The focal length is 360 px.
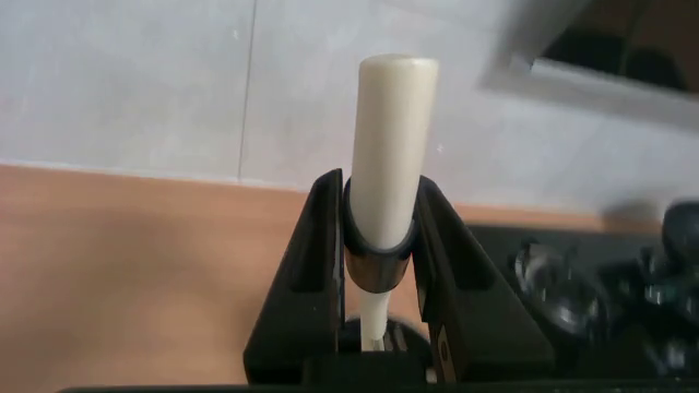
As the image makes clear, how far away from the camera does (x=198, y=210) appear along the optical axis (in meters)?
0.607

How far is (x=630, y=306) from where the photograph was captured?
0.750 metres

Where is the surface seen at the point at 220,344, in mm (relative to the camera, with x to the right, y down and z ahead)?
(-165, 187, 452)

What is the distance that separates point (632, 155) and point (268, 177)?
0.916 meters

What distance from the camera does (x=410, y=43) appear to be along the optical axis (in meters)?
0.567

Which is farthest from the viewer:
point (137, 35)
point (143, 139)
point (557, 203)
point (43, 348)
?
point (557, 203)

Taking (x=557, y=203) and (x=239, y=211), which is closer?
(x=239, y=211)

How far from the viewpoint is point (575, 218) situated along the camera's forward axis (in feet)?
3.277

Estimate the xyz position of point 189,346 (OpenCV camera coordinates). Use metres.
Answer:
(-0.199, 0.185, 0.439)

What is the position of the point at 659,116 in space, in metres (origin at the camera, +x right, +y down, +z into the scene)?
(0.726, -0.194, 0.803)

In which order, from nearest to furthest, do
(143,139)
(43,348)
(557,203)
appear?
1. (43,348)
2. (143,139)
3. (557,203)

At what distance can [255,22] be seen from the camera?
50.5cm

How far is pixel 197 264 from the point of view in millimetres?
528

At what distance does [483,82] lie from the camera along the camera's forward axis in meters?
0.643

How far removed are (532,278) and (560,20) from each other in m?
0.484

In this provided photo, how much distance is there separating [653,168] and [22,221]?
4.574 feet

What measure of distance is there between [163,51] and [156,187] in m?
0.232

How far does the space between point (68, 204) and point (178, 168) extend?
18.3 centimetres

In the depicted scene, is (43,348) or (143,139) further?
(143,139)

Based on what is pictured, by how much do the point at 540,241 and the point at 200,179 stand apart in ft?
2.564

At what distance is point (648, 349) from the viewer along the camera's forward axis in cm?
67.3

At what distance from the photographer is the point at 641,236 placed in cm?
101.9

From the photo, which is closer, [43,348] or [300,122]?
[43,348]
